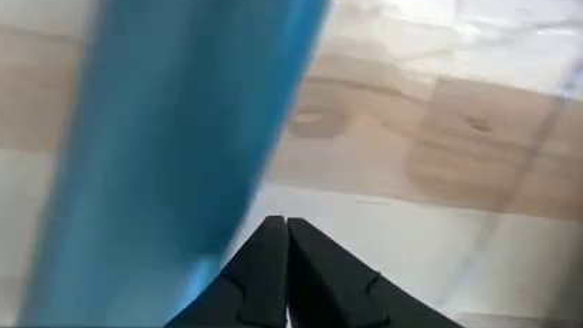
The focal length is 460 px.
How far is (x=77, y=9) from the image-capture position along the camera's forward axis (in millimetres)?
119

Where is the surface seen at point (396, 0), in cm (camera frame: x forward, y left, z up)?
(13.9, -3.1, 4.8)

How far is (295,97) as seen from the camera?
5.60 inches

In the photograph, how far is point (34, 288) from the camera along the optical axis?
14.2 cm

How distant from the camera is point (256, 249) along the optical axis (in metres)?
0.09

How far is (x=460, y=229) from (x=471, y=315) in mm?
41

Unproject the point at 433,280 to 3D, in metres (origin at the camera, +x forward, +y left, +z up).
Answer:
(0.180, -0.053, -0.044)

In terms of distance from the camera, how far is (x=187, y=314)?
62 millimetres

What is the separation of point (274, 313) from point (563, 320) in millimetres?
186

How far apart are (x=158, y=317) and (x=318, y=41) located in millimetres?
101

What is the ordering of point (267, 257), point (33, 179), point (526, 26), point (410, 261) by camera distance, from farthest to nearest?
point (410, 261)
point (526, 26)
point (33, 179)
point (267, 257)

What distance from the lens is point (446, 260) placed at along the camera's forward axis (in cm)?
17.8

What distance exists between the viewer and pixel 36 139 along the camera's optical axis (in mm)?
128

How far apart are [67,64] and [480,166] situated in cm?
13.8

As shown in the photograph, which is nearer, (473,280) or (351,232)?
(351,232)

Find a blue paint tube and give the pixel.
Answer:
(172, 112)

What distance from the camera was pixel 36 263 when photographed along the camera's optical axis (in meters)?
0.14

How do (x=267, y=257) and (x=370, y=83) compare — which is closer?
(x=267, y=257)
